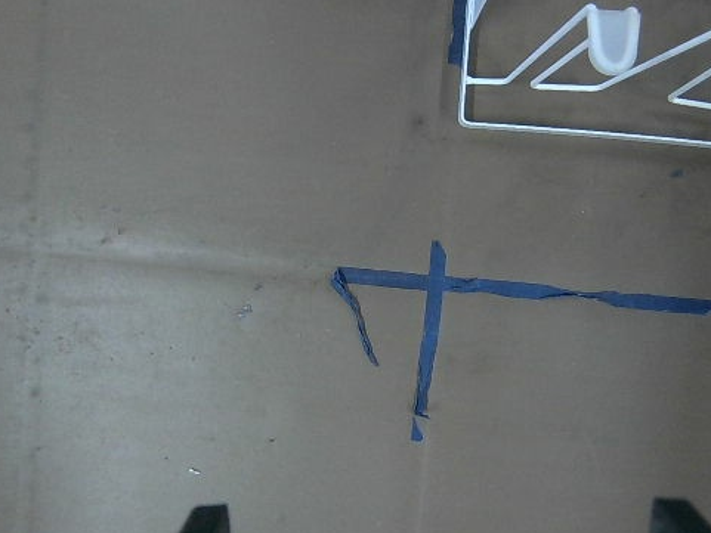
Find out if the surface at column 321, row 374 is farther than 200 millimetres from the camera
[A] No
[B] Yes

B

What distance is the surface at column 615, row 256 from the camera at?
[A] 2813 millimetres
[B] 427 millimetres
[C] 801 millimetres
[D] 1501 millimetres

B

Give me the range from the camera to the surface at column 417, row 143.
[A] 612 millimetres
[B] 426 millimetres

B

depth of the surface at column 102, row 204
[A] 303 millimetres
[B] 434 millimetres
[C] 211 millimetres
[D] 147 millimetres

B

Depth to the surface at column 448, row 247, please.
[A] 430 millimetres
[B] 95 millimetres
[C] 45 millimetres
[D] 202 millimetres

A

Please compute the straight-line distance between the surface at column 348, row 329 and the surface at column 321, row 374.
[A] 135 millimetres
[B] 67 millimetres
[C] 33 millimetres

C

